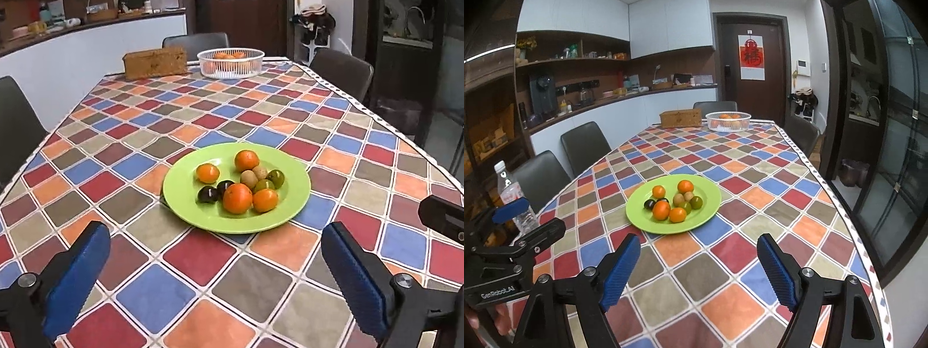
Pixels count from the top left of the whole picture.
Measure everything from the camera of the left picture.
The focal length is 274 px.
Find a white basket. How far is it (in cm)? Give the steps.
Location: (230, 64)
Edge pixels: (199, 64), (262, 62)
Span in pixels = √((262 − 199)² + (64 − 62)²) = 63 px
Real span ≈ 23.3 cm
Distance = focal length × real span / span in pixels = 274 × 23.3 / 63 = 101.3 cm
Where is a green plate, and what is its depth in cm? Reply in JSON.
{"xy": [289, 201], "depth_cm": 36.6}
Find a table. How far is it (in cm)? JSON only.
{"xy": [174, 312], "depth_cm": 24.2}
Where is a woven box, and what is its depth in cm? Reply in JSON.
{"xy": [154, 62], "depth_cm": 102.4}
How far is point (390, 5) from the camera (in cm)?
209.9
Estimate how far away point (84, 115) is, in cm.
74.5
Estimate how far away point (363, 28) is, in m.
1.699
